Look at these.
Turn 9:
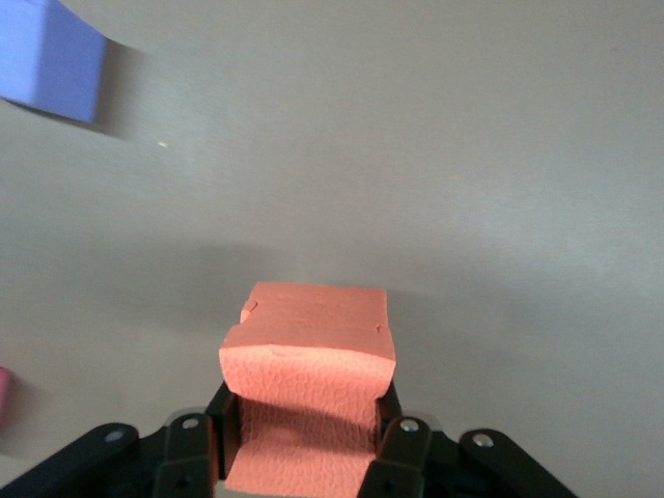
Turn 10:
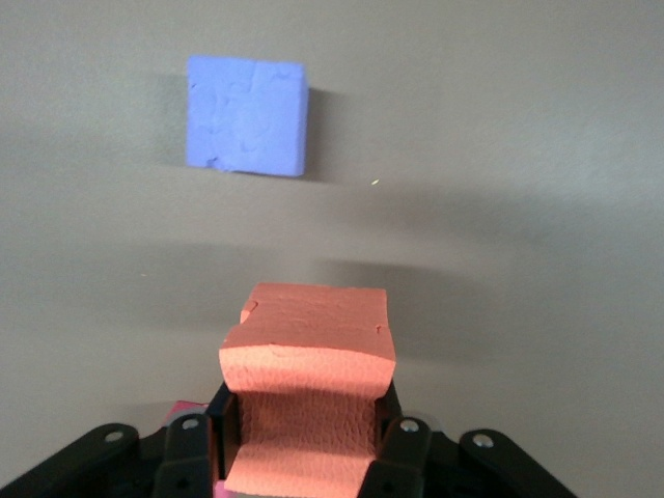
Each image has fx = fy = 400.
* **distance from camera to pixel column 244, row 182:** 28.3 cm
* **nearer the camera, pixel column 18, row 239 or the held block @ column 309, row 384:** the held block @ column 309, row 384
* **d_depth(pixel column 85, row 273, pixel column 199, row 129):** 7.8 cm
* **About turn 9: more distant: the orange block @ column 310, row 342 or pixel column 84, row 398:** pixel column 84, row 398
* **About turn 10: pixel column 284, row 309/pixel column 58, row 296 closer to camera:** pixel column 284, row 309
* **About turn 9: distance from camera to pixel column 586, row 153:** 28.8 cm
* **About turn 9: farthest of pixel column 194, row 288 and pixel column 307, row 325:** pixel column 194, row 288
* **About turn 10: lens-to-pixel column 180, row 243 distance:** 29.2 cm
